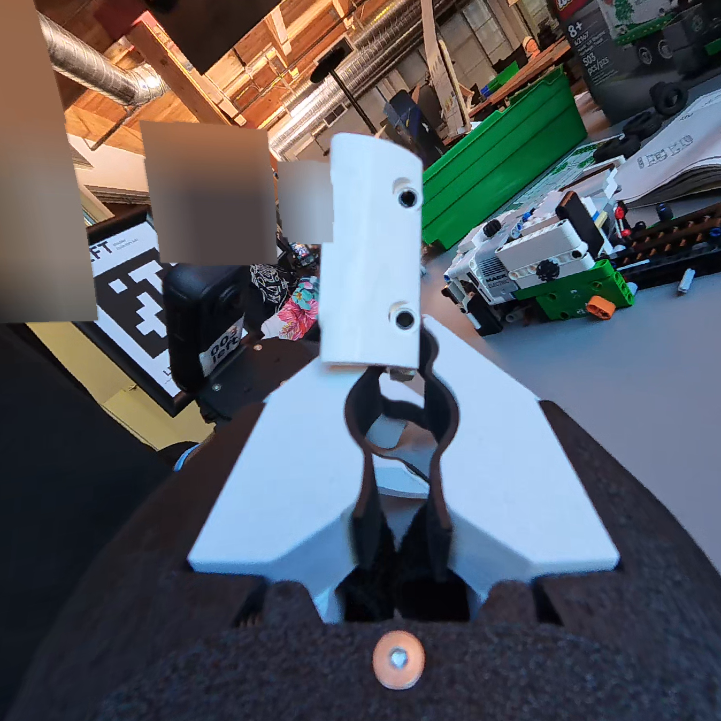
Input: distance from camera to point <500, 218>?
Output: Approximately 0.325 metres.
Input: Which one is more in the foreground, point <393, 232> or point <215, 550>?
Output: Going with point <215, 550>.
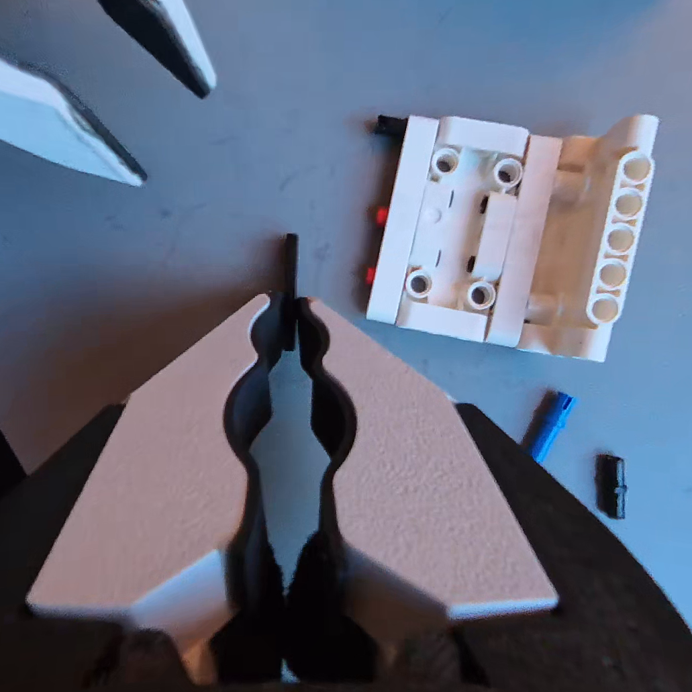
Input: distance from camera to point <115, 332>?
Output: Approximately 0.156 metres.
